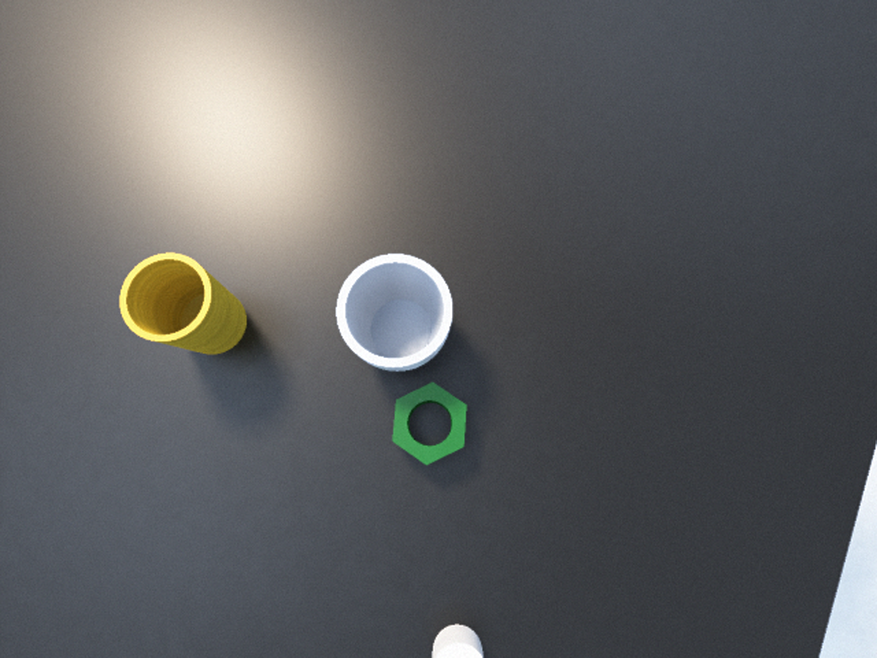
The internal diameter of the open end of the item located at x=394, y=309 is 4 centimeters.
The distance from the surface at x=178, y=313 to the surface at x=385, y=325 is 10 centimeters.
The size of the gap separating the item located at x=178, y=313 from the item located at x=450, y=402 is 8 centimeters.
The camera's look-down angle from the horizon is 79 deg.
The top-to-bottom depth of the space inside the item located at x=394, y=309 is 4 centimeters.
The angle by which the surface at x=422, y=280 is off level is 86 deg.
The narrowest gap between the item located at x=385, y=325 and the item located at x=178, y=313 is 5 centimeters.
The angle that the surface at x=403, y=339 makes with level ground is 0 deg.
